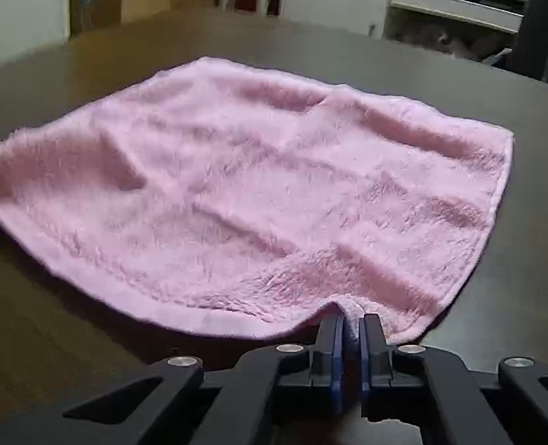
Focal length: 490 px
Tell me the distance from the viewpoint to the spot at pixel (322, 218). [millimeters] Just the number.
268

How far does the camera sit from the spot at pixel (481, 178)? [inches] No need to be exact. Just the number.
12

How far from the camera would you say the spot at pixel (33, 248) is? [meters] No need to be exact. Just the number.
0.23

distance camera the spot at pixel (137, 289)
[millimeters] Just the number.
217

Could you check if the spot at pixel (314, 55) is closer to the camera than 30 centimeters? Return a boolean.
False

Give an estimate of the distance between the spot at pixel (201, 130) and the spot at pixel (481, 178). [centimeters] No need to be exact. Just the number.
20

